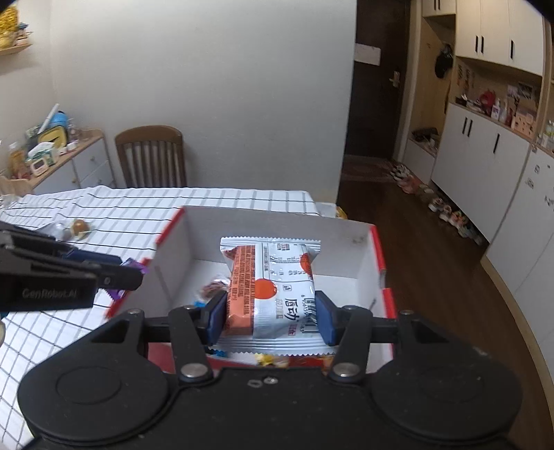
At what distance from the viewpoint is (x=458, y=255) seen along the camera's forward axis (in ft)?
5.032

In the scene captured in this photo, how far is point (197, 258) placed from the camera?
41.7 cm

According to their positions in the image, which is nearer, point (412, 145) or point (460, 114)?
point (460, 114)

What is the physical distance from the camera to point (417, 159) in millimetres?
2330

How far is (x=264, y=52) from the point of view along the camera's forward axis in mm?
930

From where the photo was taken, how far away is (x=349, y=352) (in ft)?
0.215

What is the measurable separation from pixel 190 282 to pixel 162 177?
1044mm

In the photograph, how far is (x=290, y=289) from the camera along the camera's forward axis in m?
0.139

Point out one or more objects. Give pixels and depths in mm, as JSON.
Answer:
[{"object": "white-and-orange biscuit packet", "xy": [273, 280], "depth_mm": 143}, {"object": "box", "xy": [277, 225], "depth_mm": 359}]

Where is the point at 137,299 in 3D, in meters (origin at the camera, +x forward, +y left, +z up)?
(0.257, 0.151, -0.071)

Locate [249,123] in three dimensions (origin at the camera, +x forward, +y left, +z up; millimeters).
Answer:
(1143, 106, 535)

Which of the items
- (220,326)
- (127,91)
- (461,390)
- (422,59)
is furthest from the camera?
(422,59)

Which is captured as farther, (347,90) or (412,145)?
(412,145)

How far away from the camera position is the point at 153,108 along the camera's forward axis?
1065mm

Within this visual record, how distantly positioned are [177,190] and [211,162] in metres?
0.697

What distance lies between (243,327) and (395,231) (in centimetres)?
188.0

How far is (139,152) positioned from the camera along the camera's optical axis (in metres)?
1.188

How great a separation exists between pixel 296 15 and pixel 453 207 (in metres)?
1.959
